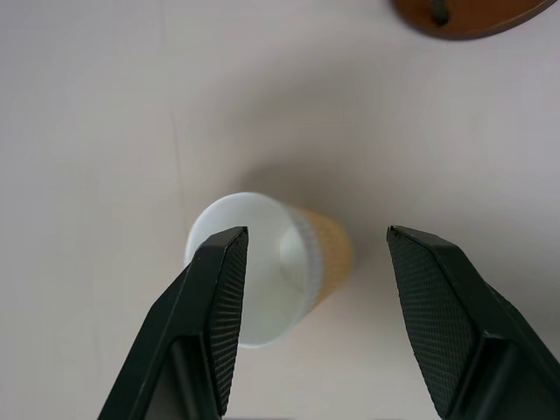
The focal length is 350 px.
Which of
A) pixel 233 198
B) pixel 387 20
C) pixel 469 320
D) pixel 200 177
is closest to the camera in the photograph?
pixel 469 320

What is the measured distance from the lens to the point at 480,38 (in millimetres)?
188

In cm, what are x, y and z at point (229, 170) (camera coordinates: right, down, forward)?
(-4.0, -3.2, 27.2)

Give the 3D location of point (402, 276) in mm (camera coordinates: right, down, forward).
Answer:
(34, 18, 95)

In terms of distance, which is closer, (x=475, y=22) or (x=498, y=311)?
(x=498, y=311)

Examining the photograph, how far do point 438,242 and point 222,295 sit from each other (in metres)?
0.051

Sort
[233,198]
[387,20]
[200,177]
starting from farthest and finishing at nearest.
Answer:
[200,177], [387,20], [233,198]

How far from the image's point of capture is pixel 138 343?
2.43 inches

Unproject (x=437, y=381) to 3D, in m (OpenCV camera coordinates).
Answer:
(0.034, 0.037, 0.073)

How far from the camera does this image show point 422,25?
0.199 metres

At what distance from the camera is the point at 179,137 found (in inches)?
11.80

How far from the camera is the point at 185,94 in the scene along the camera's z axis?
0.298m

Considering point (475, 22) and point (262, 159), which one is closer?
point (475, 22)

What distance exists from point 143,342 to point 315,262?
0.091m

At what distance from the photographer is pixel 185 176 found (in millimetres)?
295

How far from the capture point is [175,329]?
0.199 ft

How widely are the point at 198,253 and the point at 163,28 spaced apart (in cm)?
30.9

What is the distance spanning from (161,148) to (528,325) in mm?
301

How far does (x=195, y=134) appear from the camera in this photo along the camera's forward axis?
29.1cm

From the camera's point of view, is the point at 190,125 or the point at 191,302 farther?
the point at 190,125

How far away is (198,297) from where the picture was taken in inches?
2.59
